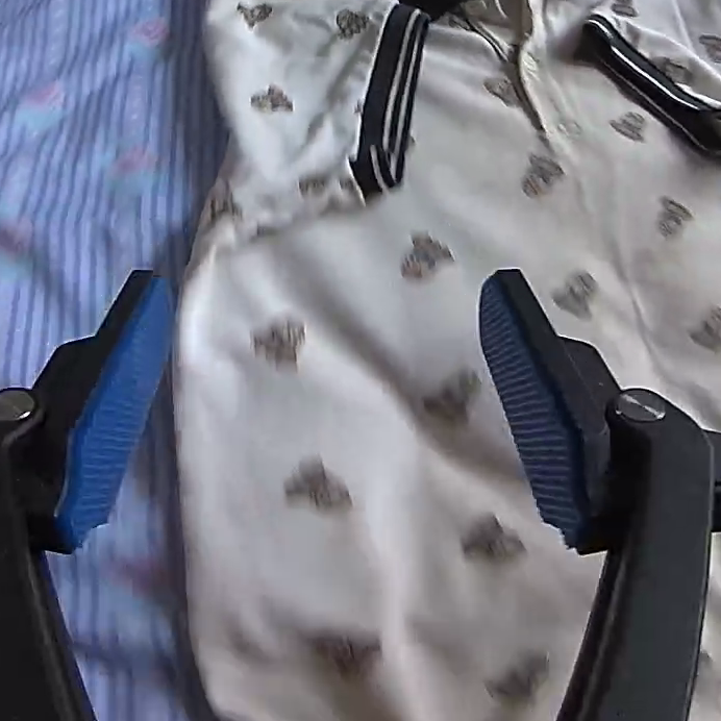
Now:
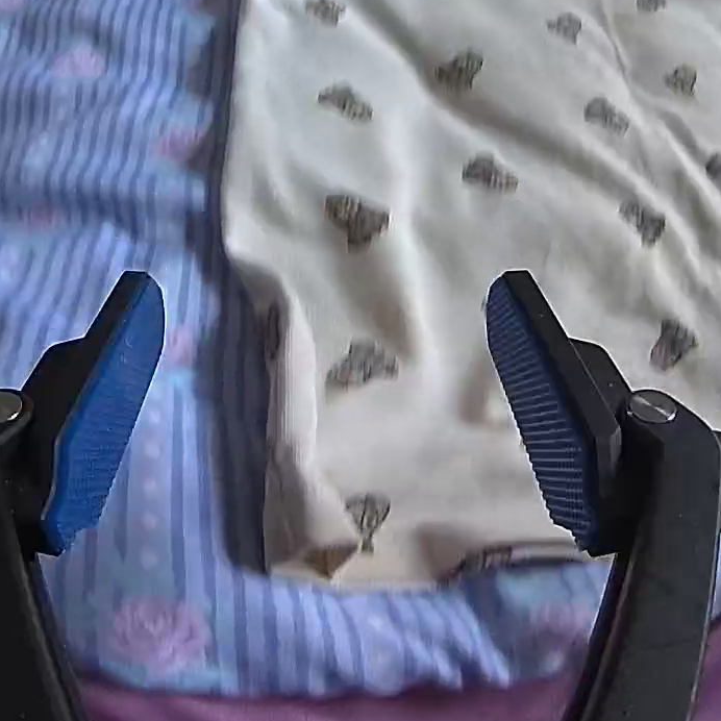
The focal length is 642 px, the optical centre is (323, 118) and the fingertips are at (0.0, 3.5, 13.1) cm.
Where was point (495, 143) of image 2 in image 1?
[497, 493]
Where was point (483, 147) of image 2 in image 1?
[484, 503]
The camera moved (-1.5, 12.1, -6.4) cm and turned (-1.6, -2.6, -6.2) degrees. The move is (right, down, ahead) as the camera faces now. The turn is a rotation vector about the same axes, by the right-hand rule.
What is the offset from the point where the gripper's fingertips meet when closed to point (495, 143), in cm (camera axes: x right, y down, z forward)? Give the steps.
Match in image 1: (497, 493)
Lens distortion: too large to triangulate
Depth by eye ≈ 25.1 cm
Right of the camera ≈ 6.9 cm
Down from the camera ≈ 1.0 cm
From the fingertips = (right, down, depth) - fingertips = (6.9, 1.0, 25.1) - (0.0, 3.5, 13.1) = (6.9, -2.5, 12.0) cm
Between the fingers? no
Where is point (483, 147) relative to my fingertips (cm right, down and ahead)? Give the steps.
Match in image 1: (484, 503)
Lens distortion: too large to triangulate
Depth by eye ≈ 25.0 cm
Right of the camera ≈ 6.4 cm
Down from the camera ≈ 1.1 cm
From the fingertips = (right, down, depth) - fingertips = (6.4, 1.1, 25.0) - (0.0, 3.5, 13.1) = (6.4, -2.4, 11.9) cm
Between the fingers? no
